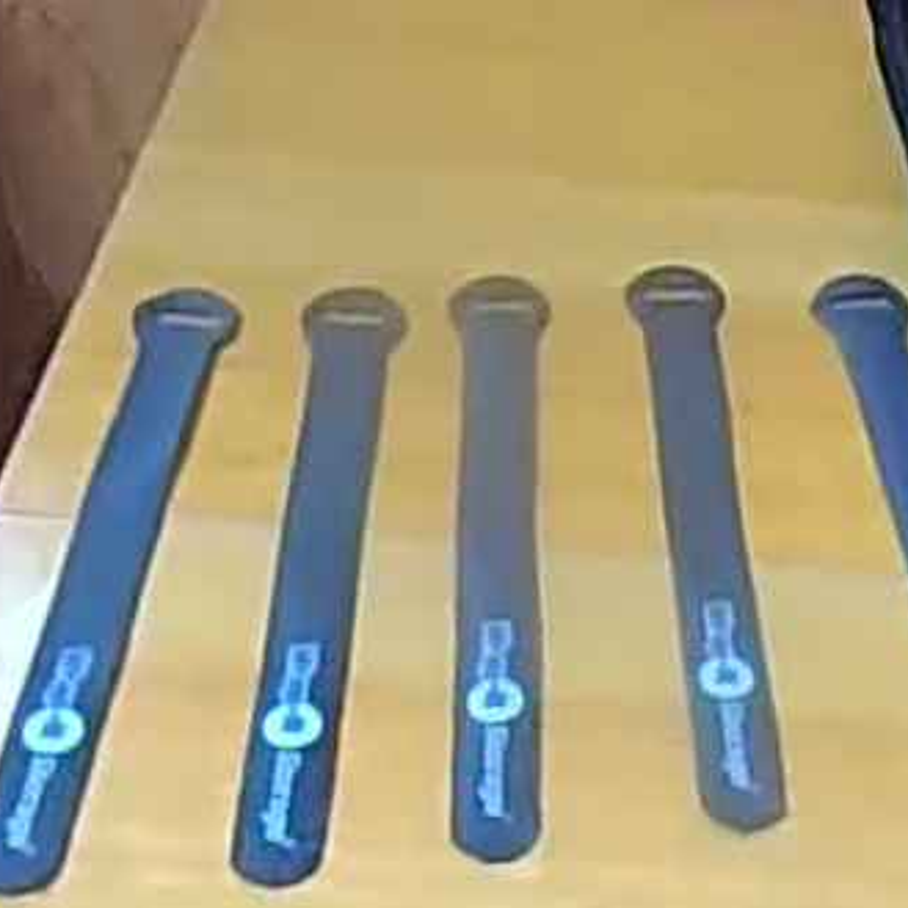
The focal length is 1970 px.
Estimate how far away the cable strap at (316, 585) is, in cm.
48.4
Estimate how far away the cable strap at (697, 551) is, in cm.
49.8
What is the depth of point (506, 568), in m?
0.487
